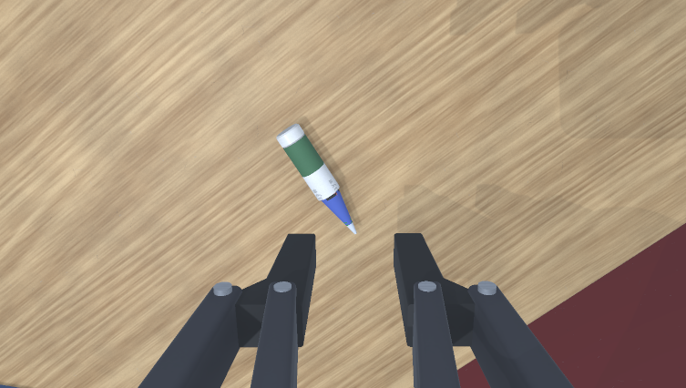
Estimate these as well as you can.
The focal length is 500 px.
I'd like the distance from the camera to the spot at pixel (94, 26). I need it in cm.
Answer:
It's 31.7 cm away.
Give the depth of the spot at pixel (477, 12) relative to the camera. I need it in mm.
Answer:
318 mm, roughly.
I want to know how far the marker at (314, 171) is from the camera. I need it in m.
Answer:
0.332 m, roughly.
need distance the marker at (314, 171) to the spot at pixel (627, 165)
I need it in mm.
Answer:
About 225 mm.
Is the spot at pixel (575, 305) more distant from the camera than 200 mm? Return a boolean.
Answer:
true
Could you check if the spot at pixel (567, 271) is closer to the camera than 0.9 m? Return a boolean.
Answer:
true
